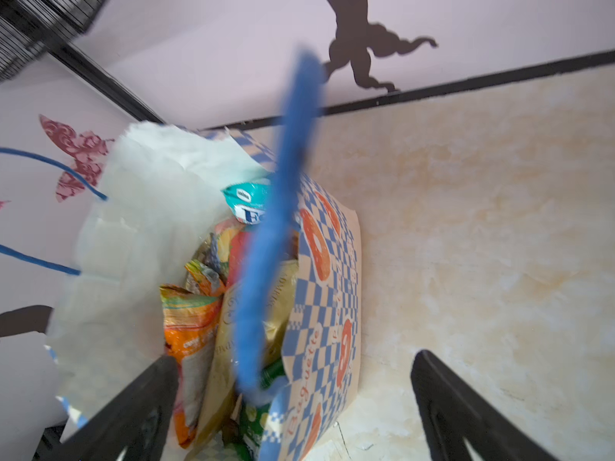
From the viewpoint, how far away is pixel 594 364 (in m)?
0.261

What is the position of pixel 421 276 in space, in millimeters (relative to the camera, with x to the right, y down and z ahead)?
(149, 55, 350)

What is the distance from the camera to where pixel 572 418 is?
25.6 centimetres

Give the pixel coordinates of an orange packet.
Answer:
(191,319)

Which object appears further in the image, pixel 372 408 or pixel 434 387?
pixel 372 408

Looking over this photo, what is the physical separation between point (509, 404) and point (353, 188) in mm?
310

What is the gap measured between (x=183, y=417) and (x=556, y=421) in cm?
34.6

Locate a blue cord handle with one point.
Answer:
(275,259)

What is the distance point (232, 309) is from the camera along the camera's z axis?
25.2cm

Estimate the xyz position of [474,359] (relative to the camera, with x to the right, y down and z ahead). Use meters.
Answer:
(0.182, 0.131, 0.297)

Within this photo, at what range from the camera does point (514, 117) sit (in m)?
0.369

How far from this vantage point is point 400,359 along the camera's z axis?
32.7 centimetres

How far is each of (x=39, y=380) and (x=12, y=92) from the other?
56.0 centimetres

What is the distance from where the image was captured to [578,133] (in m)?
0.332

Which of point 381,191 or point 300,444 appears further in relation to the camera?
point 381,191

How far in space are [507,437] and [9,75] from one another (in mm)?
766

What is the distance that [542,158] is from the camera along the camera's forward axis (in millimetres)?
338

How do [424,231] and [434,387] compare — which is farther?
[424,231]

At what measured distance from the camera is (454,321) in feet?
1.040
